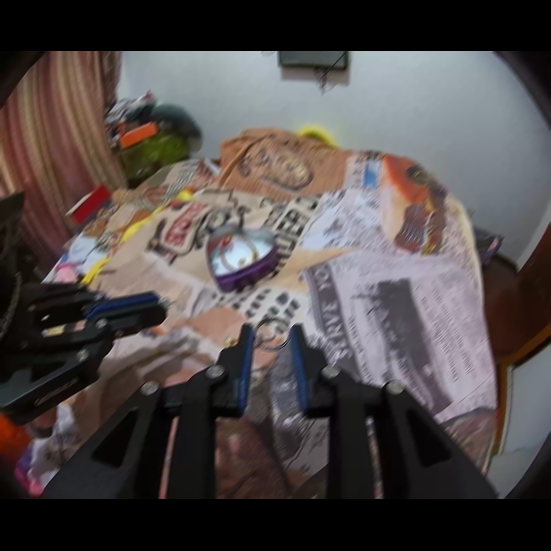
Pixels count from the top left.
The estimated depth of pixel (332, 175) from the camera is 0.55 m.
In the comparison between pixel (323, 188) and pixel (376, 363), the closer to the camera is pixel (376, 363).
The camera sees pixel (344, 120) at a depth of 0.95 m.
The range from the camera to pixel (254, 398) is 0.14 m.
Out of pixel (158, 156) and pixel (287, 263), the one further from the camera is pixel (158, 156).
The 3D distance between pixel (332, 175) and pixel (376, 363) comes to 0.55 m.
